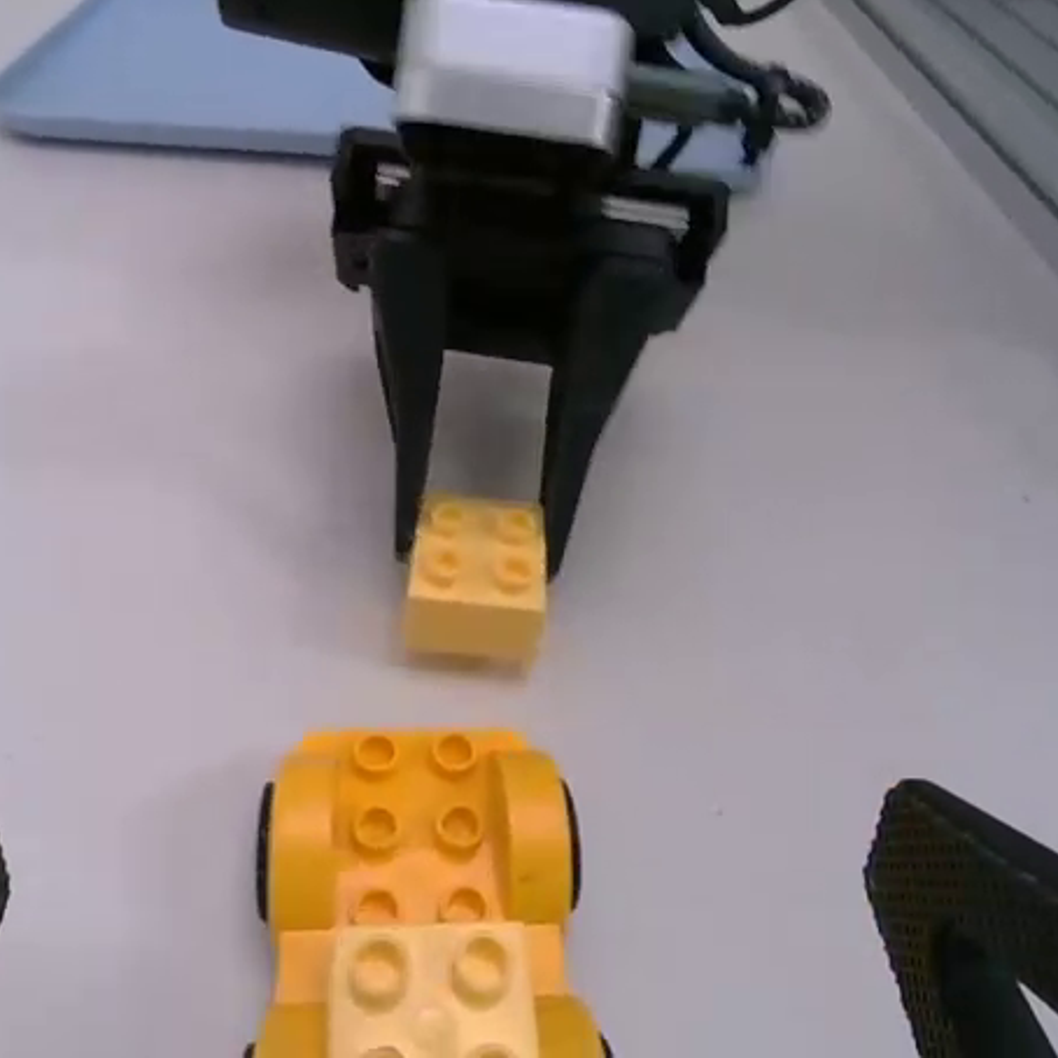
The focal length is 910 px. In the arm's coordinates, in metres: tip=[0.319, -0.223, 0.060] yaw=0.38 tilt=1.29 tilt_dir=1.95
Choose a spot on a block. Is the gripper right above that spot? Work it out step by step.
Block: pixel (474, 597)
Going straight down, the gripper lands at: (439, 1030)
Error right in the picture ≈ 0.008 m
Error up in the picture ≈ 0.096 m
Picture right, in the arm's axes = (cos(yaw), sin(yaw)) = (cos(0.38), sin(0.38)) = (0.929, 0.371)
Picture up, in the arm's axes = (-sin(yaw), cos(yaw)) = (-0.371, 0.929)
Move = error right * picture right + error up * picture up = 0.008 * (0.929, 0.371) + 0.096 * (-0.371, 0.929) = (-0.028, 0.092) m
New position = tip + move = (0.319, -0.223) + (-0.028, 0.092) = (0.291, -0.131) m
Distance to move = sqrt((-0.028)^2 + 0.092^2) = 0.096 m
Lined up (within 0.02 m)? 0.096 >= 0.02, so no
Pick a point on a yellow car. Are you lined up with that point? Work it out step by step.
Yellow car: pixel (418, 861)
Going straight down, the gripper lands at: (439, 1030)
Error right in the picture ≈ -0.004 m
Error up in the picture ≈ 0.035 m
Picture right, in the arm's axes = (cos(yaw), sin(yaw)) = (cos(0.38), sin(0.38)) = (0.929, 0.371)
Picture up, in the arm's axes = (-sin(yaw), cos(yaw)) = (-0.371, 0.929)
Move = error right * picture right + error up * picture up = -0.004 * (0.929, 0.371) + 0.035 * (-0.371, 0.929) = (-0.017, 0.031) m
New position = tip + move = (0.319, -0.223) + (-0.017, 0.031) = (0.302, -0.192) m
Distance to move = sqrt((-0.017)^2 + 0.031^2) = 0.035 m
Lined up (within 0.02 m)? 0.035 >= 0.02, so no
